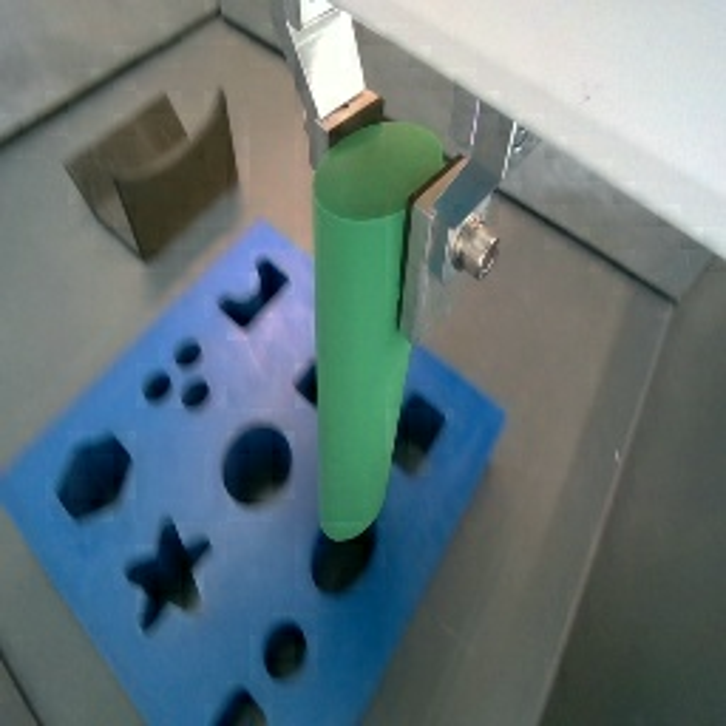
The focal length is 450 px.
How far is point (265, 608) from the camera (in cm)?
23.8
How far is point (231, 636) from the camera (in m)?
0.23
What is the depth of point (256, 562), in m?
0.25
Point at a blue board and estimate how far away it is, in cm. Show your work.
Pixel: (171, 509)
Edge pixels: (119, 363), (396, 640)
Apparent span = sqrt((396 - 119)^2 + (640 - 363)^2) = 392 px
True span: about 22.3 cm
Depth = focal length * true span / apparent span = 450 * 22.3 / 392 = 25.6 cm
